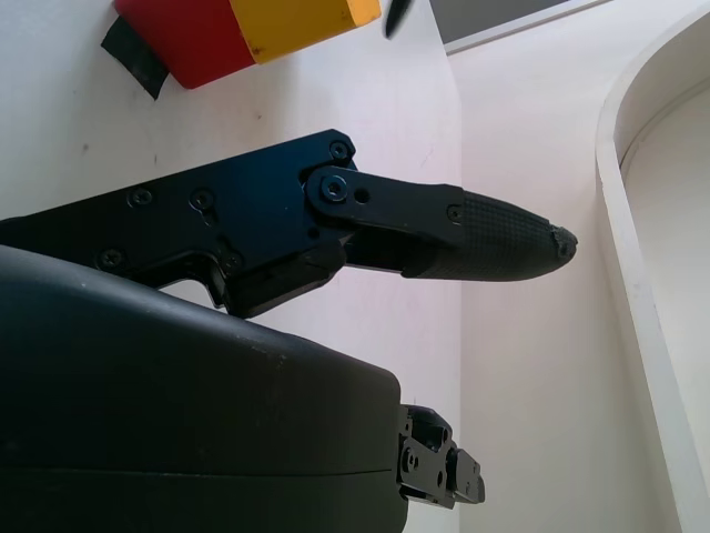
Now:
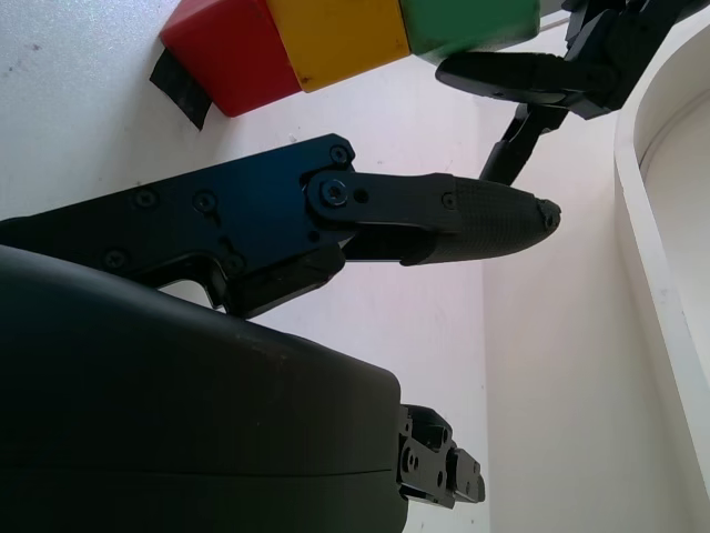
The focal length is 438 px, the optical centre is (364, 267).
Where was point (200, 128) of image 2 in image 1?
[155, 98]
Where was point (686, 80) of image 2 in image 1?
[668, 80]
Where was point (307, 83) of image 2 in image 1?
[259, 55]
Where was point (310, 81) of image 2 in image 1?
[261, 52]
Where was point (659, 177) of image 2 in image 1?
[640, 174]
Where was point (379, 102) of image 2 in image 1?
[355, 88]
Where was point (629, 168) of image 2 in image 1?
[609, 165]
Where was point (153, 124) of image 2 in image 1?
[104, 90]
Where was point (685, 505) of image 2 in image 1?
[650, 493]
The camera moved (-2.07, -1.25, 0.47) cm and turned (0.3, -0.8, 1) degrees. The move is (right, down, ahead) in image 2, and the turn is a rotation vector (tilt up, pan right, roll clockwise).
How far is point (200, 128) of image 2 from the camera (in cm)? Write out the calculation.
Same point in image 1: (155, 98)
Lens distortion: small
Without the rotation = (155, 98) rotated by (-0.3, 0.8, -1) degrees = (160, 105)
Disparity in x = 160 - 200 = -40 px
Pixels from centre = 160 - 364 = -204 px
Depth = (focal length * move right - pixels from centre * move ahead) / disparity = (438 * (-2.07) - (-204) * 0.47) / (-40) = (-906.66 - (-95.88)) / (-40) = -810.78 / (-40) = 20.3 cm
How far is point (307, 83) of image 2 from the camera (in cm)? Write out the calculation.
Same point in image 1: (259, 55)
Lens distortion: small
Without the rotation = (259, 55) rotated by (-0.3, 0.8, -1) degrees = (262, 60)
Disparity in x = 262 - 307 = -45 px
Pixels from centre = 262 - 364 = -102 px
Depth = (focal length * move right - pixels from centre * move ahead) / disparity = (438 * (-2.07) - (-102) * 0.47) / (-45) = (-906.66 - (-47.94)) / (-45) = -858.72 / (-45) = 19.1 cm
